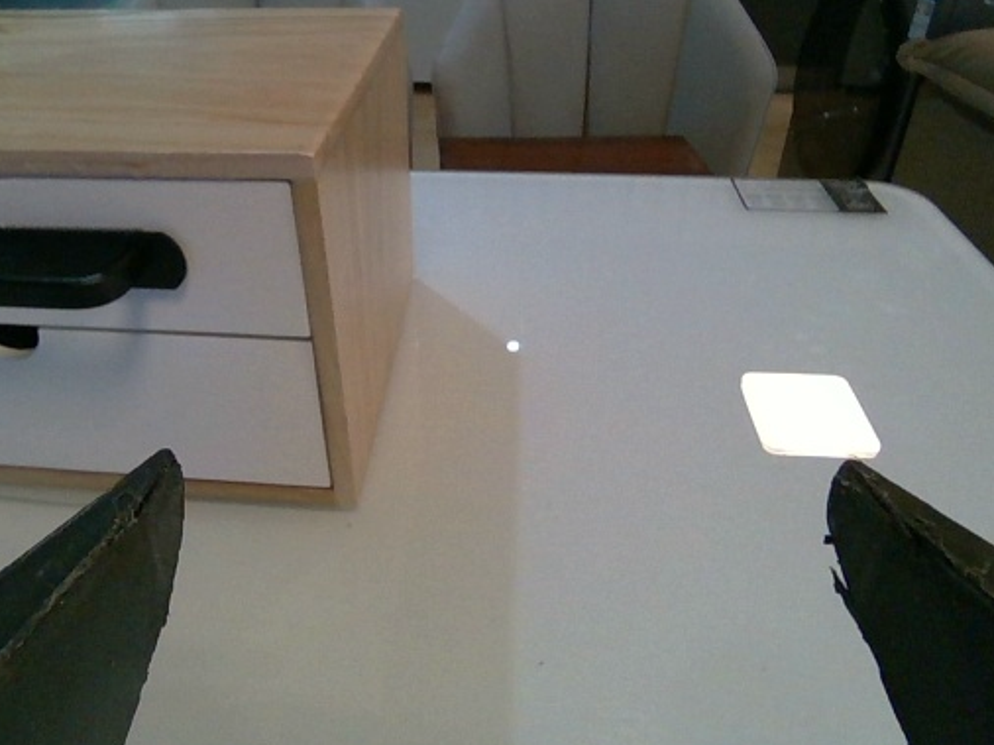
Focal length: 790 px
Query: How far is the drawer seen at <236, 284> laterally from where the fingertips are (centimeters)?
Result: left by 10.2 centimeters
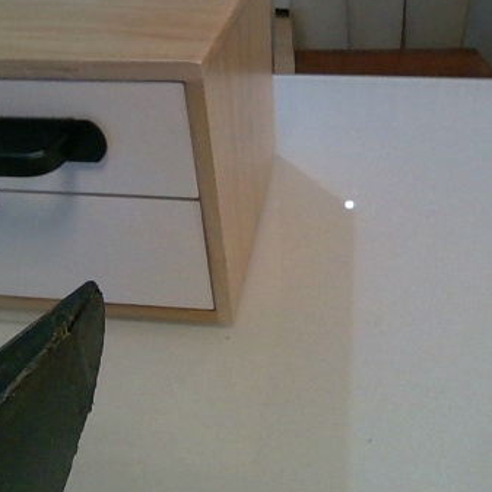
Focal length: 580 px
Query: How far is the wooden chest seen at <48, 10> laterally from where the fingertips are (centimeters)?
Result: left by 18.3 centimeters
